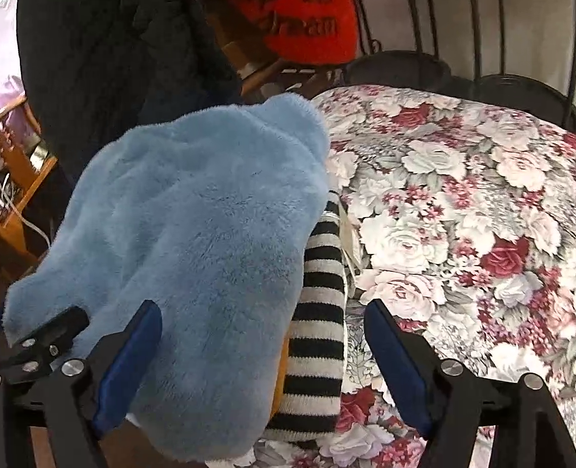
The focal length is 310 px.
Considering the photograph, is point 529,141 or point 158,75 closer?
point 158,75

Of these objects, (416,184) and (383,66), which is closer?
(416,184)

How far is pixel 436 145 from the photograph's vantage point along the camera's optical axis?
1.519ft

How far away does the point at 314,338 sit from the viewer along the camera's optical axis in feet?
0.699

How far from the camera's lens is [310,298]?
0.752 feet

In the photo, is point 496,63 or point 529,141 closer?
point 529,141

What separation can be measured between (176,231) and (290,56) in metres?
0.544

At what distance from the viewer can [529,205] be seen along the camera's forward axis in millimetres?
368

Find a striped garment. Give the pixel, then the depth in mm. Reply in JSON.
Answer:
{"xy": [316, 323], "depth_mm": 219}

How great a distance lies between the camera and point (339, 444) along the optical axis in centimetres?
24.6

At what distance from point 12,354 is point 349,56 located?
70.0cm

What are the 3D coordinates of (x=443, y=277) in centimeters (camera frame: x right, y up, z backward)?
(20.3, -5.8, -37.1)

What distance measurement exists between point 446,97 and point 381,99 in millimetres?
141

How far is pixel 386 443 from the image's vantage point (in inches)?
9.23

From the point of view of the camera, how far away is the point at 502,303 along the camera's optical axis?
328 millimetres

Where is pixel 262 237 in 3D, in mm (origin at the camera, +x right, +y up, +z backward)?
(-10, -2, -126)

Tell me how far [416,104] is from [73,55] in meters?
0.591

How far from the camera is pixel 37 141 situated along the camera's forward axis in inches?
30.46
